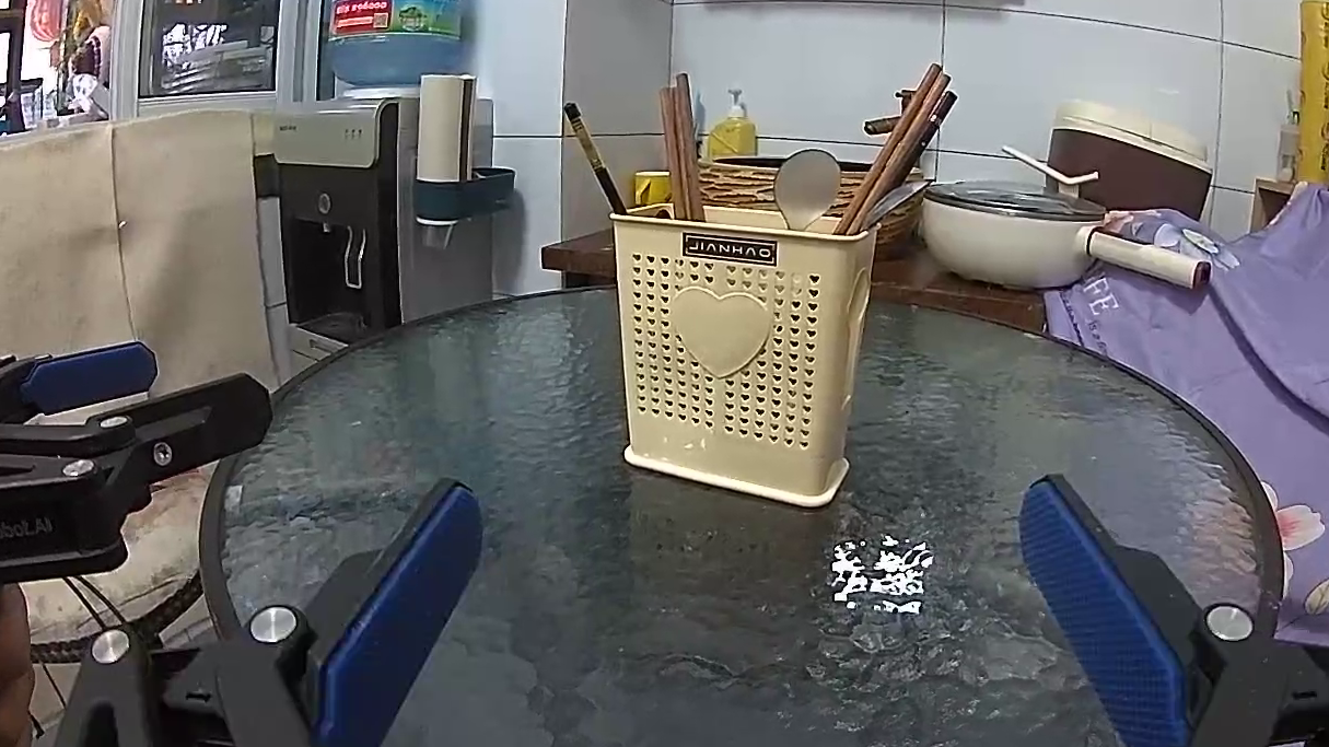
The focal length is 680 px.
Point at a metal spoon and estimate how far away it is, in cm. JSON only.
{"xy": [805, 184], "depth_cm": 35.0}
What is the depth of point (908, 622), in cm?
27.1
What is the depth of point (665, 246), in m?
0.36
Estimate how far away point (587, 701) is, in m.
0.22
